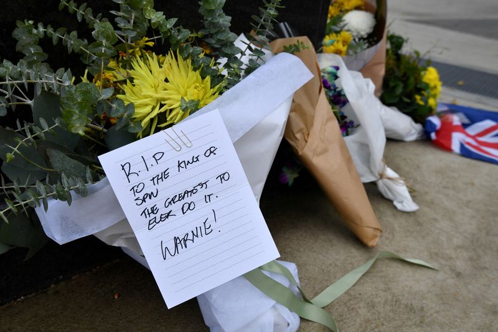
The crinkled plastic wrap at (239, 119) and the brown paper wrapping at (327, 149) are 21.9 cm apart.
